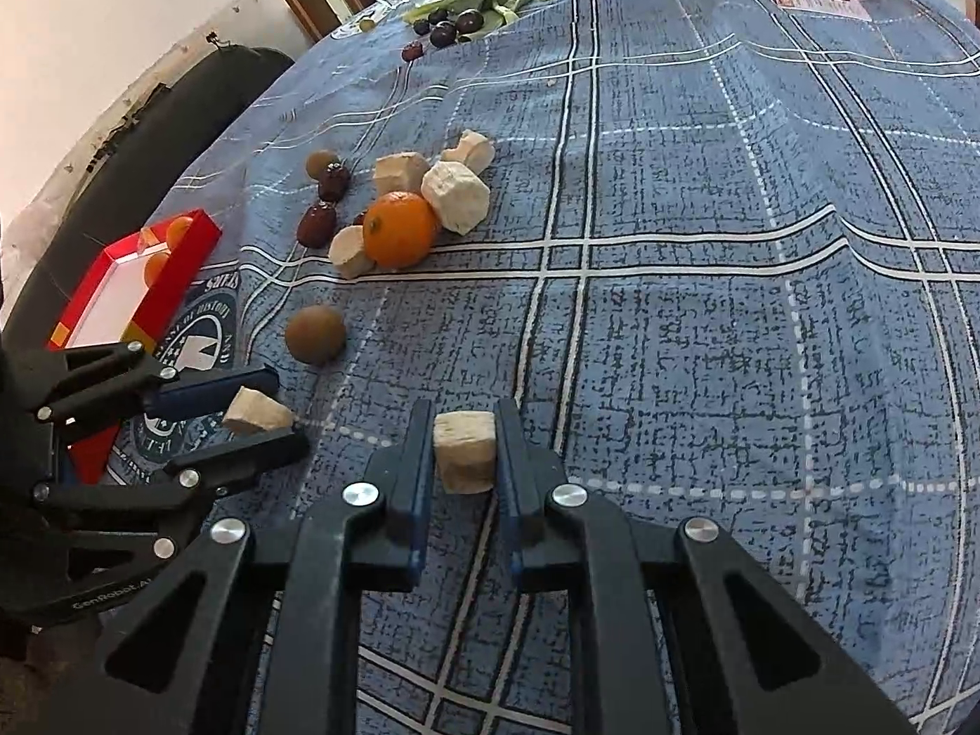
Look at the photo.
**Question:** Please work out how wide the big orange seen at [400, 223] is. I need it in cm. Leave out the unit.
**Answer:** 3.1

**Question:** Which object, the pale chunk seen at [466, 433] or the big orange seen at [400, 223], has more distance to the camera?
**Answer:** big orange

